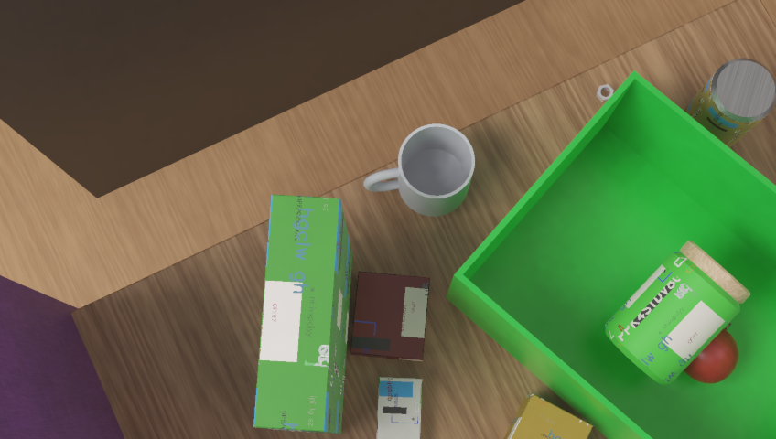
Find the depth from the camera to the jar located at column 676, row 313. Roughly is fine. ~1099 mm
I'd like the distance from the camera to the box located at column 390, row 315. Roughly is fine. ~1202 mm
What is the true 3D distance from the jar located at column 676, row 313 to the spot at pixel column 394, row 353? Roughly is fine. ~286 mm
